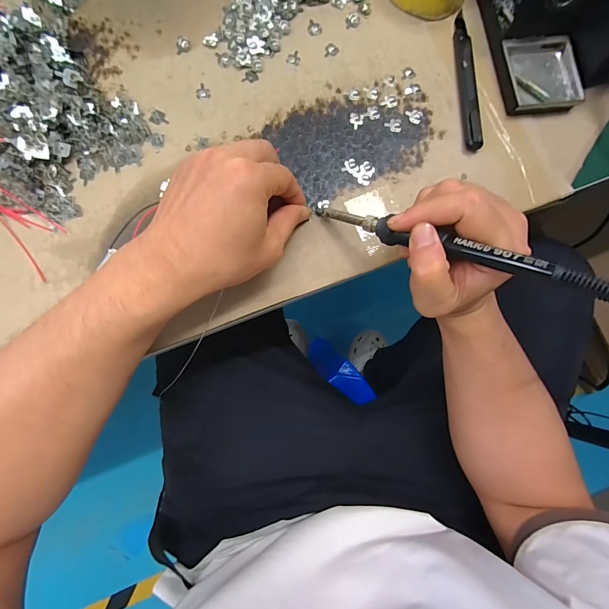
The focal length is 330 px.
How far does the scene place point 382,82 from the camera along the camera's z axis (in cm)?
31.2

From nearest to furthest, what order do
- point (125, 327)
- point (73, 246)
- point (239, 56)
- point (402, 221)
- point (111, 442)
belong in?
point (125, 327) < point (402, 221) < point (73, 246) < point (239, 56) < point (111, 442)

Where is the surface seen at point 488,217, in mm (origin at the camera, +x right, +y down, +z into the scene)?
(115, -54, 206)

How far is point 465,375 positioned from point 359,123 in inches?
9.82

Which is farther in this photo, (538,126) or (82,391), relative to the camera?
(538,126)

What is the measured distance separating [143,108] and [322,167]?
0.537ft

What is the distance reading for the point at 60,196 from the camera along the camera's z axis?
0.274 metres

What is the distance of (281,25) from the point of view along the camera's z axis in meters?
0.310

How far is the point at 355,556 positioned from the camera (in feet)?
0.950

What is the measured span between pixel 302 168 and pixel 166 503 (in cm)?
41.7

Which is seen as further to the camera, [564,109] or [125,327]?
[564,109]

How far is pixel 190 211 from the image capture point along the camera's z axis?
20.4 centimetres

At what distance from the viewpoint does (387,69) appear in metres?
0.314

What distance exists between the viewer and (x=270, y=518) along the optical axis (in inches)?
14.02

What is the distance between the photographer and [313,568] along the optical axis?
0.277 metres

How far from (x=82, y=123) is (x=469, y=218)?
1.020 ft

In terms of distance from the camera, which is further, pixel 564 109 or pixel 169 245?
pixel 564 109

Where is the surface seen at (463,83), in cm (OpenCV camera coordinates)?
(14.9, -20.8, 31.2)

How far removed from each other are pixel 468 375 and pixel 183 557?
35.8 centimetres

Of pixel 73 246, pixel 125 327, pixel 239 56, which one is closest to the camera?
pixel 125 327

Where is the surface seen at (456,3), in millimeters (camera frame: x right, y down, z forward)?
(145, -287, 316)

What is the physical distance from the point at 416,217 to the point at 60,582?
126.2 centimetres

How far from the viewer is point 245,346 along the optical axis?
0.365m
